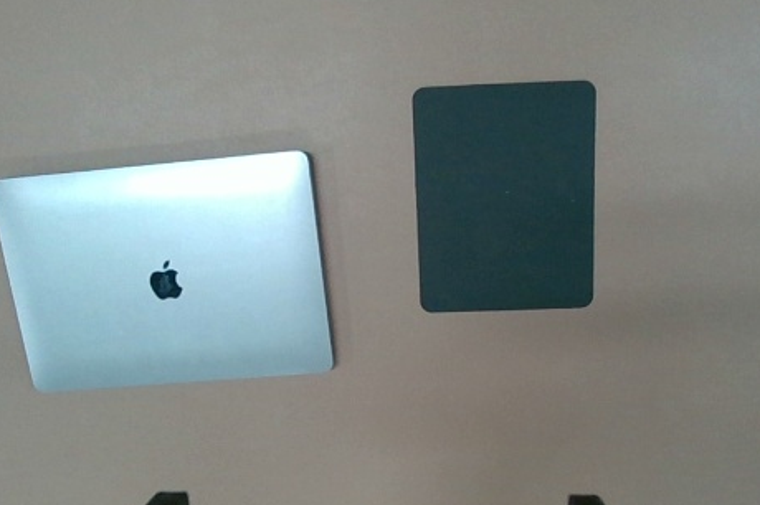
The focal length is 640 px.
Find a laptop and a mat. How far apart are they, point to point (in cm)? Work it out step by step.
Laptop: pixel (166, 271), depth ≈ 61.1 cm
Mat: pixel (508, 198), depth ≈ 59.3 cm
Difference in the image plane ≈ 33.1 cm
Depth difference = 61.1 - 59.3 = 1.8 cm
Distance = sqrt(difference in the image plane^2 + depth difference^2) = sqrt(33.1^2 + 1.8^2) = 33.1 cm
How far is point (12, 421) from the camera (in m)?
0.66
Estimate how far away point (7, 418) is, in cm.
65.5
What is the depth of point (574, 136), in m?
0.58
